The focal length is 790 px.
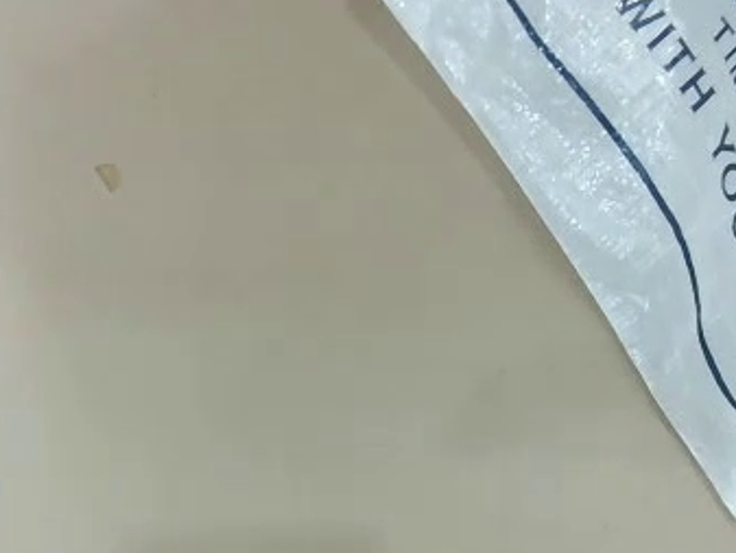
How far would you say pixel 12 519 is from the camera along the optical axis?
0.263 metres

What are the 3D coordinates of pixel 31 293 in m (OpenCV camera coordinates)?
(-0.131, 0.004, 0.292)

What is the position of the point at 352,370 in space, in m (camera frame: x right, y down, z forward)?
(-0.005, 0.033, 0.280)

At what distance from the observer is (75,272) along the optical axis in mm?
294

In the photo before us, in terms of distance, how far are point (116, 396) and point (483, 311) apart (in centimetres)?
13.8

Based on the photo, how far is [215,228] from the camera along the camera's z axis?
0.299 m

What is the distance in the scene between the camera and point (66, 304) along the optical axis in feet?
0.952

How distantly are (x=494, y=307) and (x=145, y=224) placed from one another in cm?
13.7

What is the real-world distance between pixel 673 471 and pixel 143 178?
229 millimetres

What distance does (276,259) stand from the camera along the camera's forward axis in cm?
29.5

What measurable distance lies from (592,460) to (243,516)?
4.88 inches

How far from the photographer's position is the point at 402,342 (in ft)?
0.929

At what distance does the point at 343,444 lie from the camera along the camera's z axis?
0.272m

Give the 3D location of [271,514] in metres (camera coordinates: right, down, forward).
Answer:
(-0.033, 0.082, 0.264)

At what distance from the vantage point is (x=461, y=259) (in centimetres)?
29.2

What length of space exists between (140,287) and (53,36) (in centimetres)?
13.4

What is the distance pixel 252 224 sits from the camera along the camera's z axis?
299 millimetres

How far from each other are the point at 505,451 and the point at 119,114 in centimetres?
20.4
